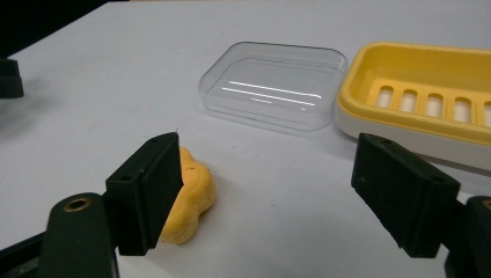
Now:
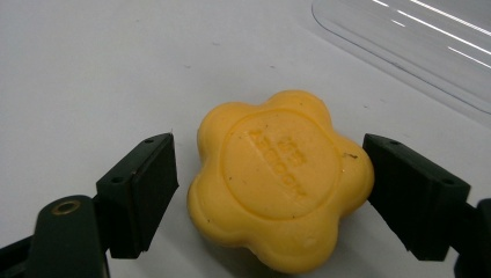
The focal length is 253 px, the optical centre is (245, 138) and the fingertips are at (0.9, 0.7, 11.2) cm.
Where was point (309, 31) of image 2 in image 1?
[201, 114]
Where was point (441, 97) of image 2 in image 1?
[278, 129]
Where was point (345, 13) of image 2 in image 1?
[223, 98]
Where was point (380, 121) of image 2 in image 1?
[241, 152]
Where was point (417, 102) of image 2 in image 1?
[264, 136]
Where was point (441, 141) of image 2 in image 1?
[278, 154]
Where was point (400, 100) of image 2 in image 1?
[253, 137]
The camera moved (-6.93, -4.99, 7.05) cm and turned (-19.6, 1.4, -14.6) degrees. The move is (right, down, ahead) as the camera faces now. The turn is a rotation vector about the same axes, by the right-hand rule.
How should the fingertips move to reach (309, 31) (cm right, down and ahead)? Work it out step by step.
Match in image 1: (201, 114)
Lens distortion: small
Without the rotation = (201, 114) rotated by (19.6, -1.4, 14.6) degrees = (210, 8)
Shift in x = 210 - 309 = -99 px
Pixels from centre = 210 - 245 = -35 px
Depth = (focal length × move right - pixels from centre × move ahead) / shift = (253 × (-6.93) - (-35) × 7.05) / (-99) = (-1753.29 - (-246.75)) / (-99) = -1506.54 / (-99) = 15.2 cm
Right of the camera = (x - centre x) × depth / focal length = (309 - 245) × 15.2 / 253 = 3.8 cm
Down from the camera = (y - centre y) × depth / focal length = (31 - 138) × 15.2 / 253 = -6.4 cm
From the fingertips = (right, down, depth) - fingertips = (3.8, -6.4, 15.2) - (0.9, 0.7, 11.2) = (2.9, -7.1, 4.0) cm
Between the fingers? no
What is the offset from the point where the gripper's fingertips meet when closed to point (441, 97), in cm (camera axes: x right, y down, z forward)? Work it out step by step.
Match in image 1: (278, 129)
Lens distortion: small
Without the rotation = (278, 129) rotated by (19.6, -1.4, 14.6) degrees = (287, 48)
Shift in x = 287 - 441 = -154 px
Pixels from centre = 287 - 245 = 42 px
Depth = (focal length × move right - pixels from centre × move ahead) / shift = (253 × (-6.93) - 42 × 7.05) / (-154) = (-1753.29 - 296.1) / (-154) = -2049.39 / (-154) = 13.3 cm
Right of the camera ≈ 10.5 cm
Down from the camera ≈ -2.2 cm
From the fingertips = (right, down, depth) - fingertips = (10.5, -2.2, 13.3) - (0.9, 0.7, 11.2) = (9.6, -2.9, 2.1) cm
Between the fingers? no
